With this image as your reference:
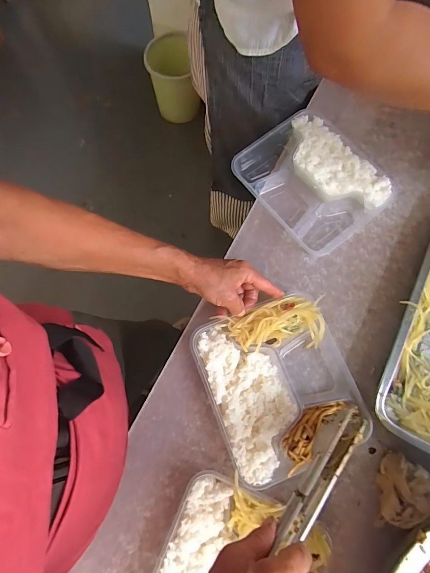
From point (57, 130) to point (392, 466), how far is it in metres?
1.906

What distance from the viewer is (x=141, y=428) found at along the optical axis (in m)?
0.440

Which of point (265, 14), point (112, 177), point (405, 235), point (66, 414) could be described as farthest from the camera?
point (112, 177)

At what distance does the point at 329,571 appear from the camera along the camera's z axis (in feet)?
1.308

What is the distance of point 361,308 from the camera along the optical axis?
0.487 meters

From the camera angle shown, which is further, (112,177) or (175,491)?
(112,177)

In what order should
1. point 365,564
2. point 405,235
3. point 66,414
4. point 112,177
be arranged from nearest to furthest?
point 66,414 < point 365,564 < point 405,235 < point 112,177

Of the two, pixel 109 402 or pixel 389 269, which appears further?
pixel 389 269

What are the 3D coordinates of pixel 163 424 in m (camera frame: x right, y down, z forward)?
(-0.069, 0.185, 0.442)

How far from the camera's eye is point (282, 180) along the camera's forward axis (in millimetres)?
524

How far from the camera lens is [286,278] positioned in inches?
19.57

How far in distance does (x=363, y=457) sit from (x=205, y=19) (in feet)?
2.107

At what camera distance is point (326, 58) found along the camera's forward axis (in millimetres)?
360

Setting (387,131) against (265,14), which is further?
(387,131)

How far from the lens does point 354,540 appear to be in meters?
0.411

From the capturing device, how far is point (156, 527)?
0.408m

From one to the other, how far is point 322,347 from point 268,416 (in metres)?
0.128

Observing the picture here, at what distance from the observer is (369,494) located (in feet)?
1.388

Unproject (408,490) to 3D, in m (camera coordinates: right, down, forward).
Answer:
(0.230, 0.242, 0.392)

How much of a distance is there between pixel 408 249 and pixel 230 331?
1.015ft

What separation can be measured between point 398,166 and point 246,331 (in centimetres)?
38.6

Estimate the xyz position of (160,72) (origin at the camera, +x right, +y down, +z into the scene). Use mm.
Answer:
(-206, -810, 1251)

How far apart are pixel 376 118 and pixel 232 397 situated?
1.705 feet
